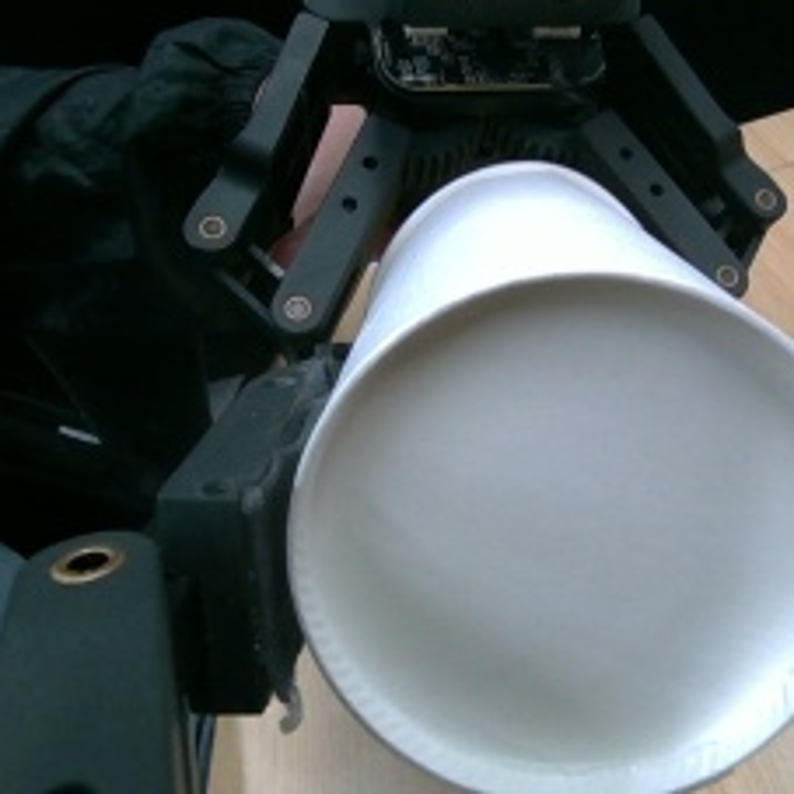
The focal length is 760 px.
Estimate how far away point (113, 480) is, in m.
0.330
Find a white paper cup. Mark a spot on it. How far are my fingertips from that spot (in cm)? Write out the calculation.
Where the fingertips would meet: at (548, 418), depth: about 11.2 cm
White paper cup: at (585, 512), depth: about 7.1 cm
Forward = object depth - fingertip depth = 7.1 - 11.2 = -4.1 cm
Right of the fingertips: about 0.0 cm
Down from the fingertips: about 0.6 cm
Distance = sqrt(forward^2 + right^2 + down^2) = sqrt((-4.1)^2 + 0.0^2 + 0.6^2) = 4.1 cm
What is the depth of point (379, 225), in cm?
15.9
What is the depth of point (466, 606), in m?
0.072
